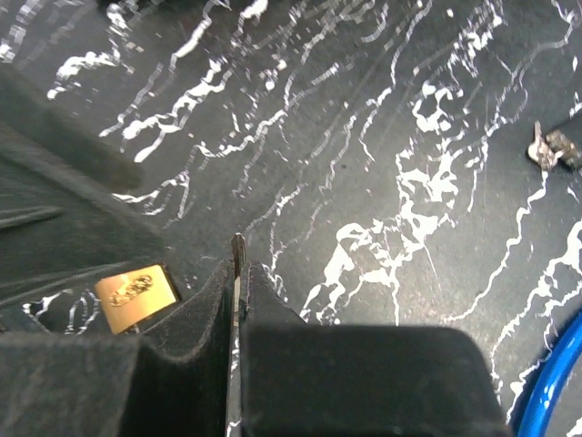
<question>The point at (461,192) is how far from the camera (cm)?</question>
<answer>About 30.5cm</answer>
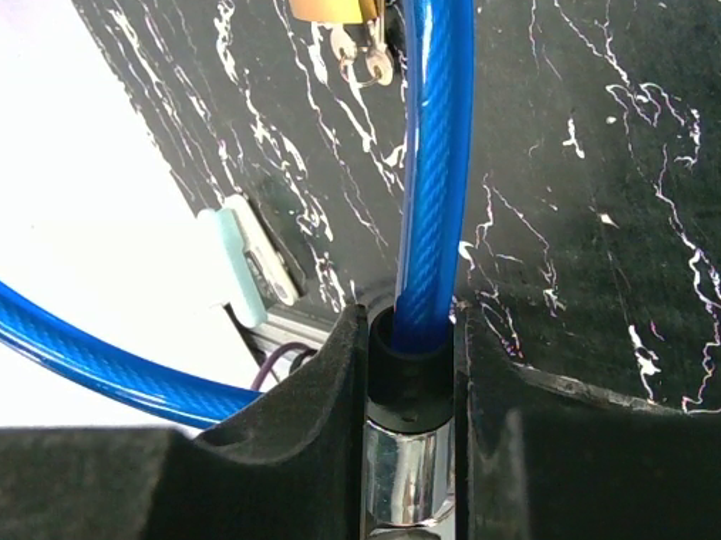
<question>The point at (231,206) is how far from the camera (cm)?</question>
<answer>About 52.3cm</answer>
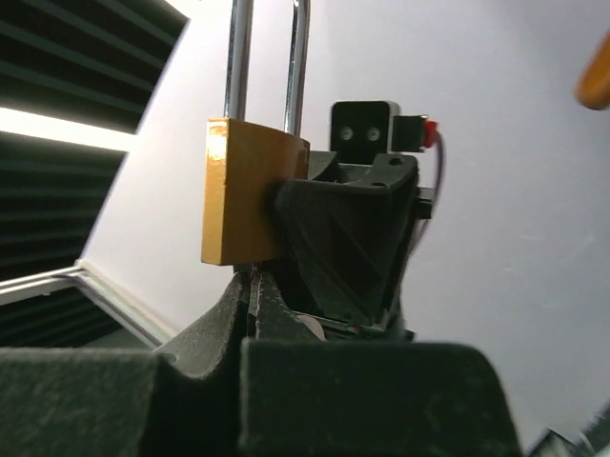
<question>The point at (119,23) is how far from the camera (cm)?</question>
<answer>About 211.9cm</answer>
